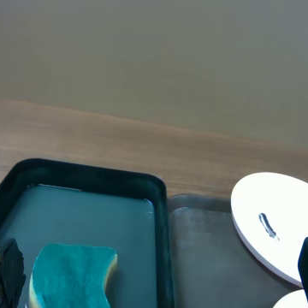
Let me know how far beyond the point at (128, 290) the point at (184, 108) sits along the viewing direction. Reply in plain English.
Estimated 0.353m.
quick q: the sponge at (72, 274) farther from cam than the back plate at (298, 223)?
No
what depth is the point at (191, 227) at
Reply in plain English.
0.354m or so.
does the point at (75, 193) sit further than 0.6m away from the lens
No
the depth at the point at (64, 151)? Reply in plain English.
That's 0.460m.
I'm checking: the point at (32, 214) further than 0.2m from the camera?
Yes
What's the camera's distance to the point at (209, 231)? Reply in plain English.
0.353m or so.
